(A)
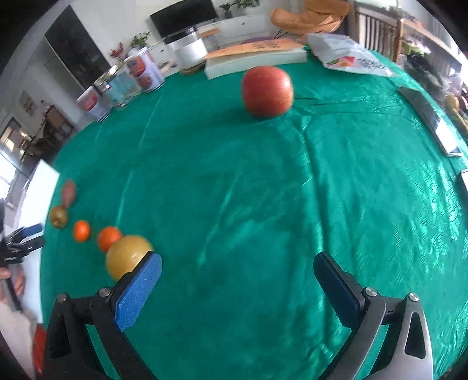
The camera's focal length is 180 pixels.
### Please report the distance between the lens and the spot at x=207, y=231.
16.3 cm

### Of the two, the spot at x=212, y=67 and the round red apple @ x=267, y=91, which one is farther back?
The spot at x=212, y=67

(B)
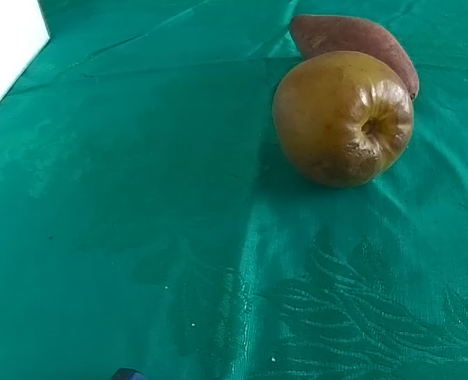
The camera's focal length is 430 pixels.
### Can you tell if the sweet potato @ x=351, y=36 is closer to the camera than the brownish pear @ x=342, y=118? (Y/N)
N

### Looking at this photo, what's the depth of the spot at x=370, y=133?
13.1 cm

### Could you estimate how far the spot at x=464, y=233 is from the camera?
12.8 cm

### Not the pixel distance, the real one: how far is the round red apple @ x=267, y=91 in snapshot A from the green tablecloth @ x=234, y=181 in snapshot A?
10.0 cm

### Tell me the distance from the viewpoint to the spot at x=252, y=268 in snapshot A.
14.0 cm

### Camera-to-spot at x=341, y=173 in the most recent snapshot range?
13.5 cm

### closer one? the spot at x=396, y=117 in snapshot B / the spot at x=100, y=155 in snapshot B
The spot at x=396, y=117 in snapshot B

